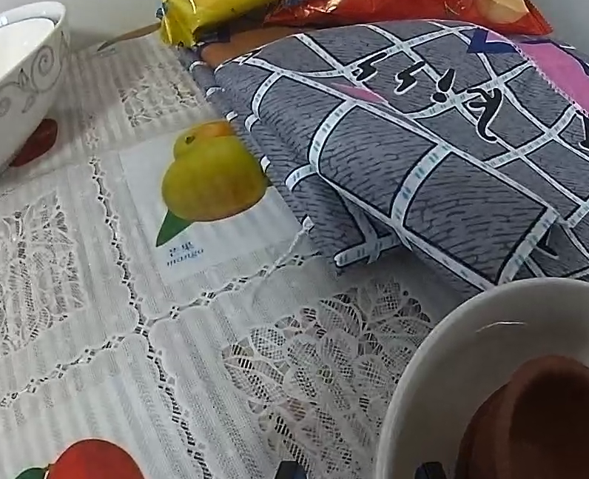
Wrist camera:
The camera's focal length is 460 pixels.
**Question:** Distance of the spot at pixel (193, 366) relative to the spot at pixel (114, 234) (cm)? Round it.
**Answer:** around 8 centimetres

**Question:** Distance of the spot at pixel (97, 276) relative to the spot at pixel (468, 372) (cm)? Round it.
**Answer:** around 16 centimetres

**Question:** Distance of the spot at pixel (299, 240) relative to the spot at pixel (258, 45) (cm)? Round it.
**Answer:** around 17 centimetres

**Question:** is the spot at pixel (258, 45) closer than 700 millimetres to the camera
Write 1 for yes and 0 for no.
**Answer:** 1

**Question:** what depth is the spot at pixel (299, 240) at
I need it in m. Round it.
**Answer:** around 0.20 metres

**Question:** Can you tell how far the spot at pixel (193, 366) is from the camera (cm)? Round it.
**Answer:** around 16 centimetres

